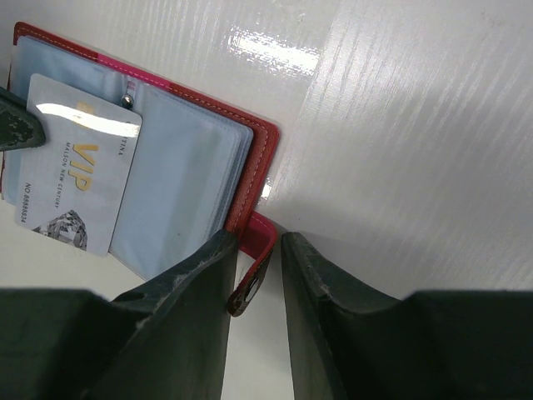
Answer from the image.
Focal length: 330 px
[request] How far ahead of the fingertips, along the approach axis, is the card holder at (42, 53)? Roughly is fine. Write numbers in words.
[reply] Eight centimetres
[request] Does the pale VIP credit card lie closer than 20 centimetres to the tips of the claw? True or false?
[reply] True
[request] Does the end effector have to travel left to line up with the card holder at (42, 53)? True or false?
[reply] True
